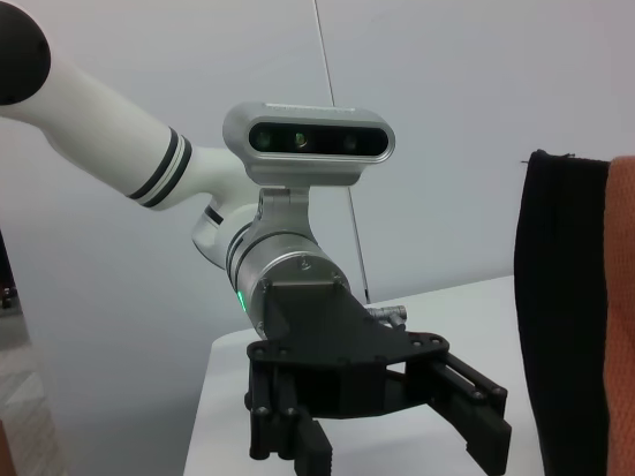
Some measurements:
in the picture how much farther away pixel (477, 152) is than pixel (577, 188)
(A) 22.7 in
(B) 11.5 in
(A) 22.7 in
distance from camera to pixel (164, 266)?
(A) 31.6 in
(B) 49.2 in
(A) 31.6 in
Give me the direct distance from pixel (57, 220) to pixel (477, 152).
(A) 10.9 in
(B) 19.1 in
(B) 19.1 in
Estimate depth: pixel (254, 331).
(A) 31.5 in
(B) 12.8 in
(C) 49.6 in
(D) 20.1 in
(A) 31.5 in
What's the distance to pixel (554, 58) from the camera position?
(A) 57.4 in
(B) 31.8 in
(B) 31.8 in
